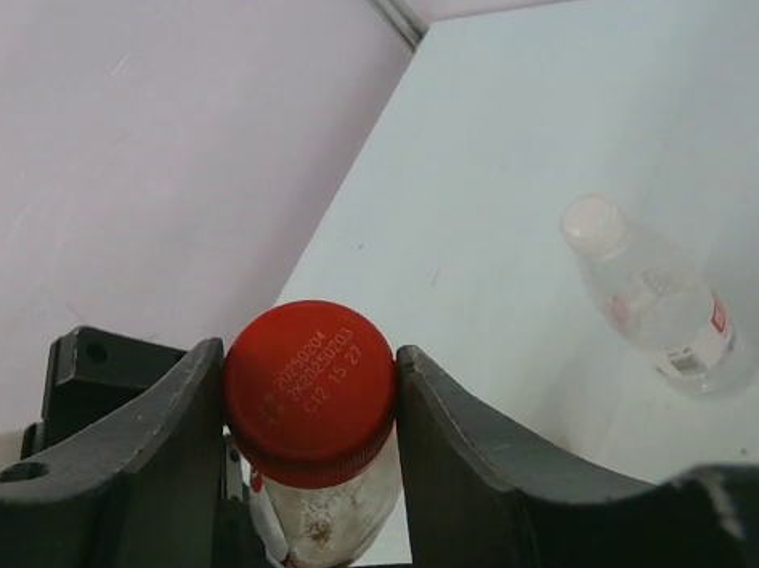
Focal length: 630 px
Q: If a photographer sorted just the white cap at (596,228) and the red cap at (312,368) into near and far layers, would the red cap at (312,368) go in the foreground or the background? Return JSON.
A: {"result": "the foreground"}
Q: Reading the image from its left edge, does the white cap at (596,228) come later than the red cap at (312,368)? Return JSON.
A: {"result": "yes"}
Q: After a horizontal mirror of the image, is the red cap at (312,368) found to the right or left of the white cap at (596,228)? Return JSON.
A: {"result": "right"}
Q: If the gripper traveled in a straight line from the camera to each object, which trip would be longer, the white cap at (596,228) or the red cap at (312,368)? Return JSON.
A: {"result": "the white cap"}
